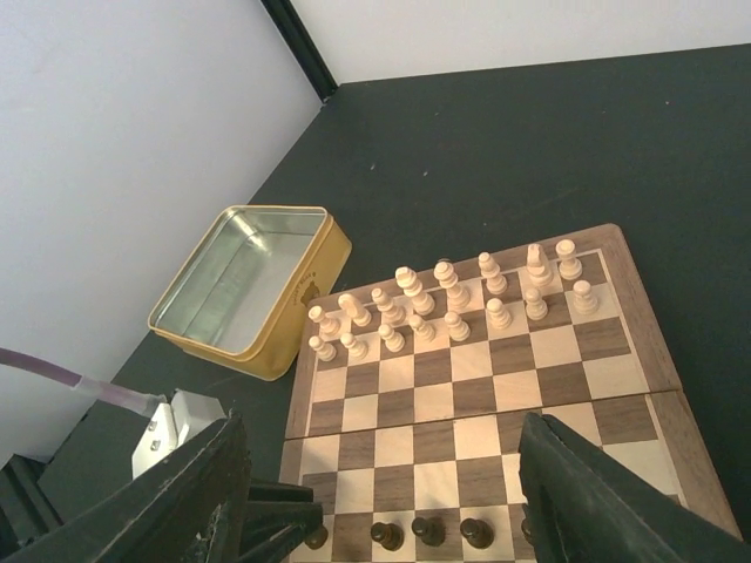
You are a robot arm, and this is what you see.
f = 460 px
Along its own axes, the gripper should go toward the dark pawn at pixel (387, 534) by 6 millimeters right and 192 millimeters down.
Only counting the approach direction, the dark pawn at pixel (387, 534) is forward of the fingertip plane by 115 millimeters.
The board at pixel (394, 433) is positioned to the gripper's right.
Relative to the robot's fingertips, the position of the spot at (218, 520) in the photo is lower.
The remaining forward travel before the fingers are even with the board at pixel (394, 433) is 187 millimeters.
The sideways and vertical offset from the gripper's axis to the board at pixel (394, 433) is 12 millimeters right and 178 millimeters down.
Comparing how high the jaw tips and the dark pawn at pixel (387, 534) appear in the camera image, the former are higher.
